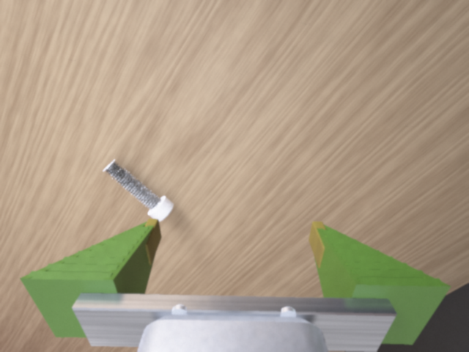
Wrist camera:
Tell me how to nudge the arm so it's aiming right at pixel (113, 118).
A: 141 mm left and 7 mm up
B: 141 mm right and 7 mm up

A

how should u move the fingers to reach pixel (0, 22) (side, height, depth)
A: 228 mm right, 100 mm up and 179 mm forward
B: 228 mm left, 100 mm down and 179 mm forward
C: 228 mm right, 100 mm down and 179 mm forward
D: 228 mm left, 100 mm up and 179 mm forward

D

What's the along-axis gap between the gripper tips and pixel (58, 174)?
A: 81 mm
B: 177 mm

B

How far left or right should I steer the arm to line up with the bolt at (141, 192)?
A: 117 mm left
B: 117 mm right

A

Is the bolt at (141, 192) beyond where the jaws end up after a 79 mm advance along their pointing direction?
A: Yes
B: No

A

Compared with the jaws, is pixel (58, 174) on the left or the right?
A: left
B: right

A

